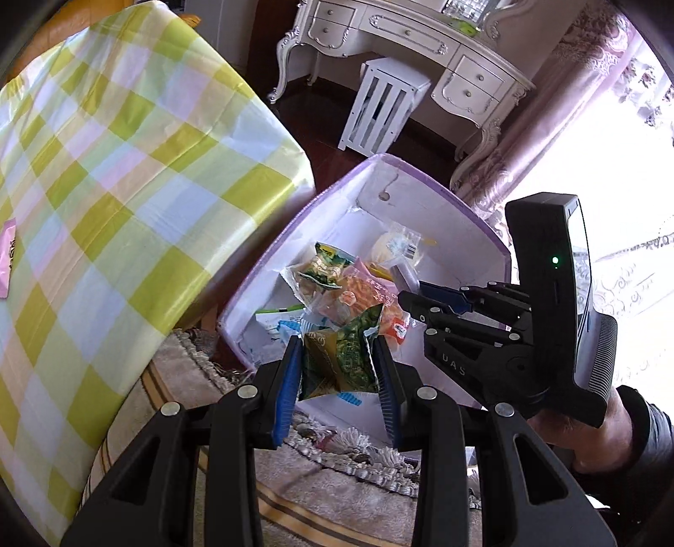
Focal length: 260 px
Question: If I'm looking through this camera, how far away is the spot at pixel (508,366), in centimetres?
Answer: 10 cm

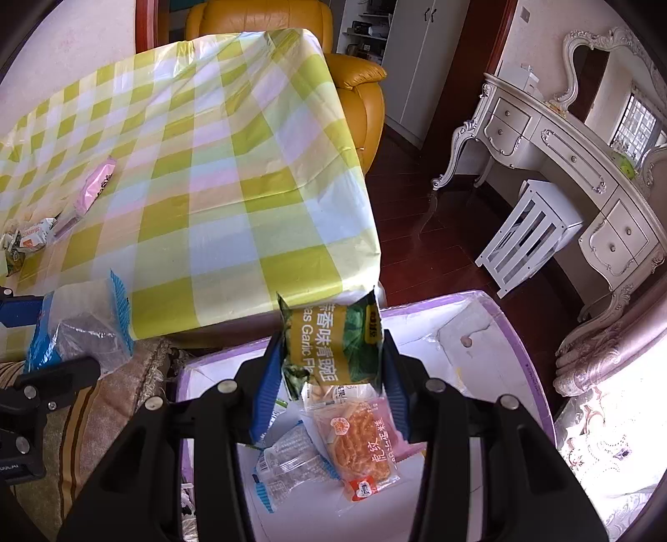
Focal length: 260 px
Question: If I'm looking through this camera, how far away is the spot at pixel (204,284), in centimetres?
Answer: 18 cm

